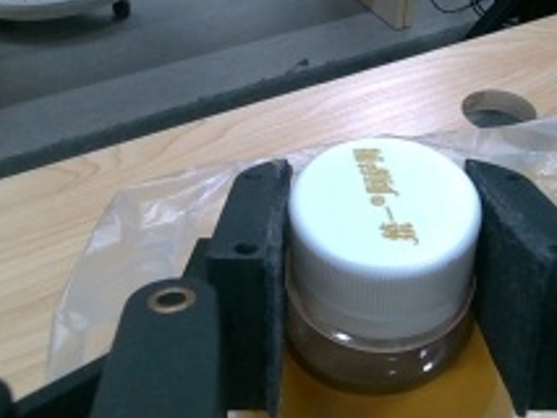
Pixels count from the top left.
Input: Camera-to-surface at (317, 48) range in m? Answer in a sentence.
Output: Relative to the camera, the surface at (317, 48) sits at a depth of 1.56 metres.
Input: From the viewpoint of this shot, is the surface at (16, 231) under 0.19 metres away? Write 1 for yes and 0 for no.
Output: 0
Input: The surface at (50, 95) closer than 0.7 metres to the lens? Write 1 for yes and 0 for no.
Output: 0
Input: Give me the depth of the surface at (275, 359). Use m. Answer in a sentence.
Output: The range from the camera to the surface at (275, 359) is 0.08 metres.
Input: Can you tell how far the surface at (380, 45) is from the camera in m? Answer in a sentence.
Output: The surface at (380, 45) sits 1.56 metres from the camera.
